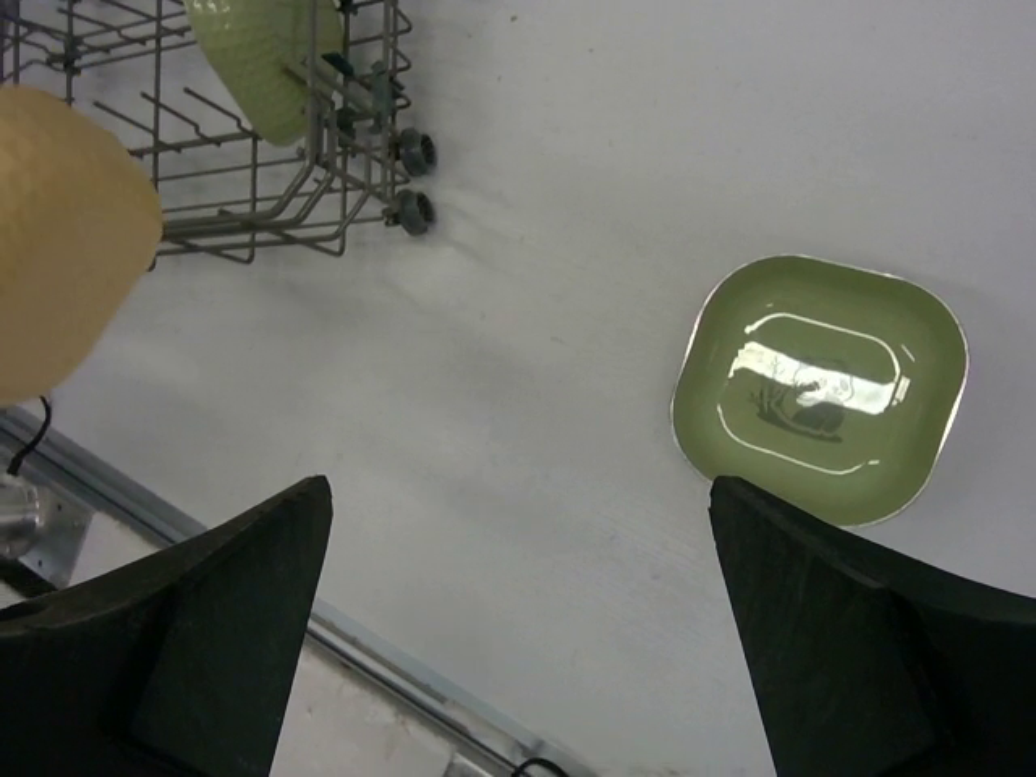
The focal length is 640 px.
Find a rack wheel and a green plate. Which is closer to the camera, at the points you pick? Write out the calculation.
Rack wheel: pixel (415, 211), depth ≈ 47.4 cm
Green plate: pixel (821, 384), depth ≈ 38.7 cm
Comparison: 38.7 < 47.4
Closer: green plate
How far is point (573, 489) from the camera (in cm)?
45.9
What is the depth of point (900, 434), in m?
0.36
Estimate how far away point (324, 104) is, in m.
0.37
